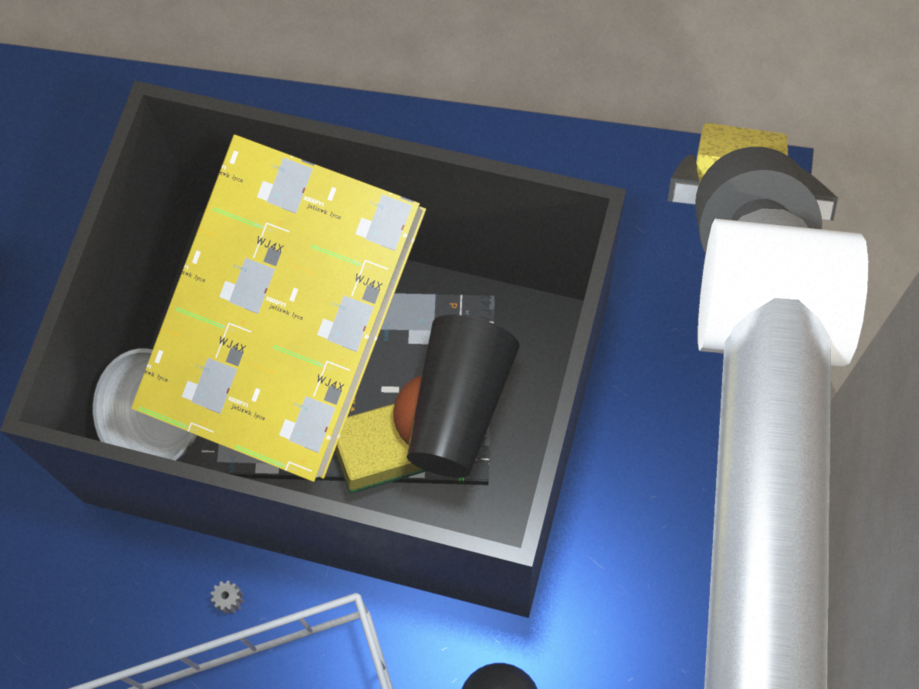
The camera depth at the gear located at (226, 592) is 1.22 m.
Depth comparison of the spot at (688, 142) and the cup located at (459, 393): the farther is the spot at (688, 142).
Depth-wise, of the spot at (608, 171) and the spot at (796, 198), the nearer is the spot at (796, 198).
The camera depth at the spot at (177, 267) is 1.33 m.
From where the picture was taken, the book located at (278, 308) is about 1.08 m away.
